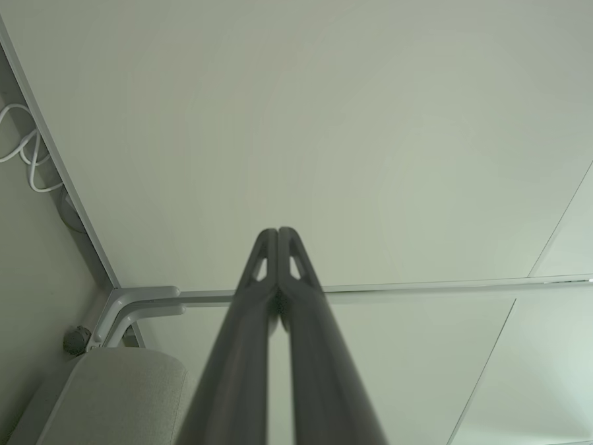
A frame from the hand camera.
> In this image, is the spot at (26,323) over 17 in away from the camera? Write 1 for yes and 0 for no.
1
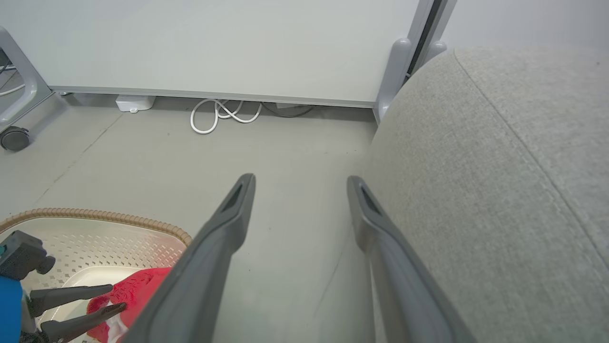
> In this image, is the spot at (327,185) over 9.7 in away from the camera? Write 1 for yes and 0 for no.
1
